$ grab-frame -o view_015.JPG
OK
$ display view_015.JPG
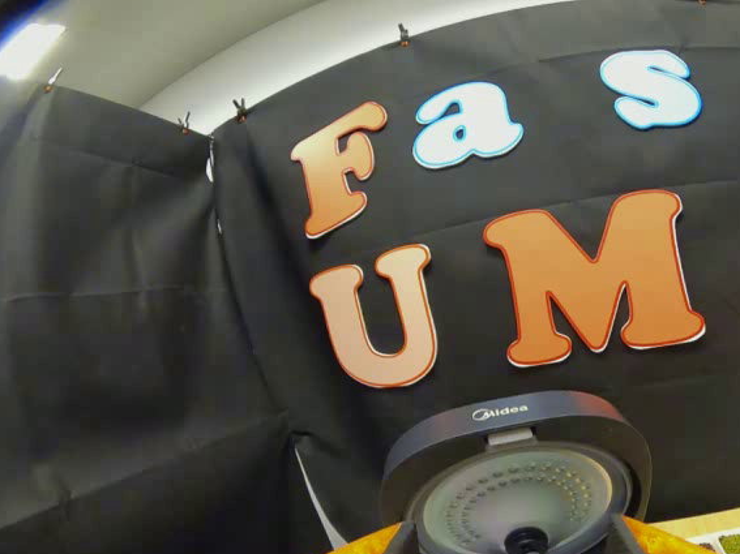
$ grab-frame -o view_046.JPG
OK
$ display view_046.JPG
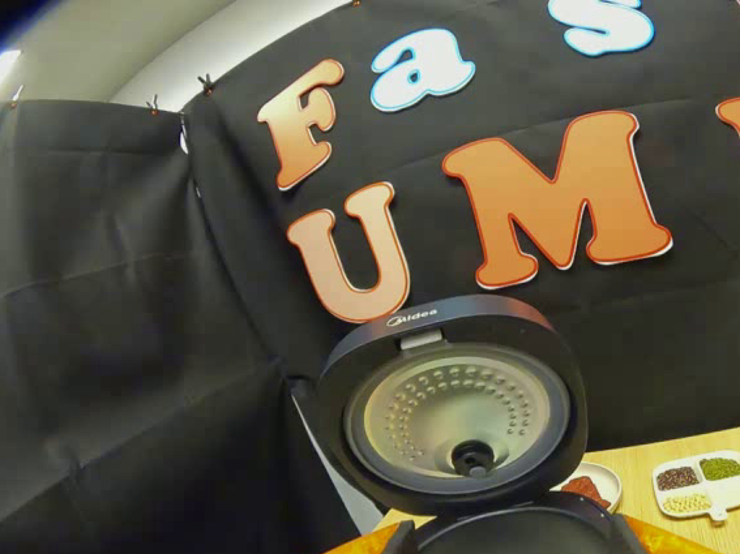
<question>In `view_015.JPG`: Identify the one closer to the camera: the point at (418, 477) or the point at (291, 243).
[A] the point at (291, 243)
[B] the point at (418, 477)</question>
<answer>B</answer>
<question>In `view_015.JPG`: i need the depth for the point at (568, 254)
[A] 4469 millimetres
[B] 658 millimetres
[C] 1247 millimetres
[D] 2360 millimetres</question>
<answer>B</answer>
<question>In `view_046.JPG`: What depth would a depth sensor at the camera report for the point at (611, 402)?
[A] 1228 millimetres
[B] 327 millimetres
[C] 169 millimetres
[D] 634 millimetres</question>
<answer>D</answer>
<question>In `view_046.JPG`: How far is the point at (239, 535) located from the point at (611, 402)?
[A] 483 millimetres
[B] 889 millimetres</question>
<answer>B</answer>
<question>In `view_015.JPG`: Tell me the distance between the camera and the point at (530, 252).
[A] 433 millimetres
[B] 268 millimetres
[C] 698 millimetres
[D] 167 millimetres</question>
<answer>C</answer>
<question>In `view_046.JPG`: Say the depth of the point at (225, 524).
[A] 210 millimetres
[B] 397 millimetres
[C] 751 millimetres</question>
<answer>C</answer>
